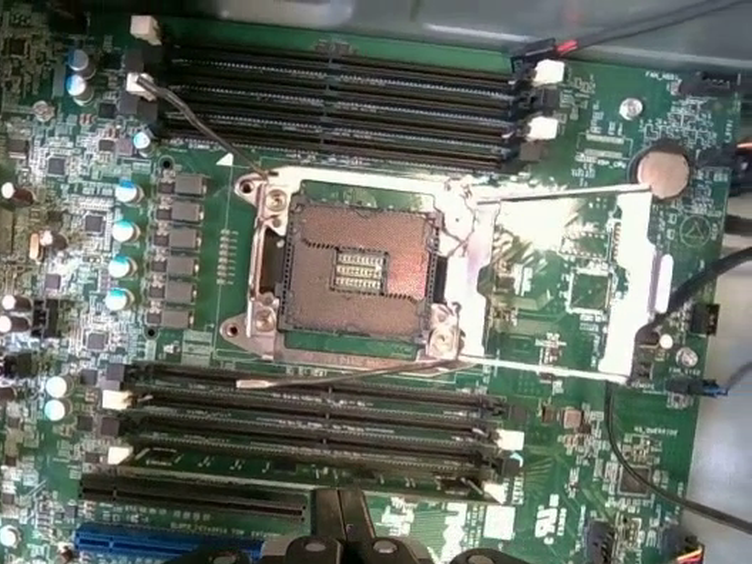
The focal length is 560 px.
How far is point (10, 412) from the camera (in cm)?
22.5
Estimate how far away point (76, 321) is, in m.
0.223
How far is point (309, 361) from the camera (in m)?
0.222
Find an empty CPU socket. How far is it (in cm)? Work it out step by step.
Location: (353, 264)
Edge pixels: (286, 262), (432, 275)
Span in the image = √((432 - 286)² + (275 - 262)²) = 147 px
Actual span ≈ 5.7 cm
Distance from the camera = focal length · actual span / span in the image = 560 · 5.7 / 147 = 21.7 cm
